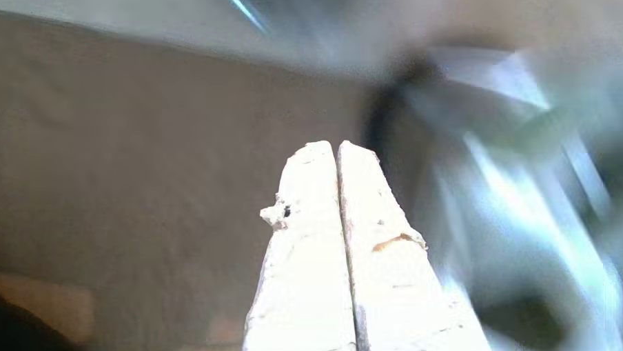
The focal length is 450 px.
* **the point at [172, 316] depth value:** 64 cm
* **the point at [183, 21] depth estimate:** 55 cm
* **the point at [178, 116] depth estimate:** 58 cm
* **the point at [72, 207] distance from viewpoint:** 61 cm
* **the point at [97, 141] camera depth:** 59 cm
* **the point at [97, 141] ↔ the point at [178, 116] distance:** 12 cm
